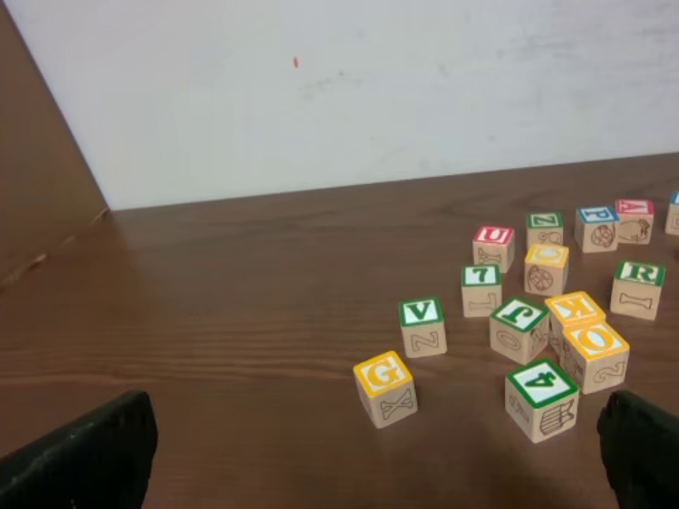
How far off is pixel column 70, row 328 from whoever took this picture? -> 46.7 cm
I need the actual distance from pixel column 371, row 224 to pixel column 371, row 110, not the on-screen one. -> 15.6 cm
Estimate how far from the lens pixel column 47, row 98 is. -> 64.2 cm
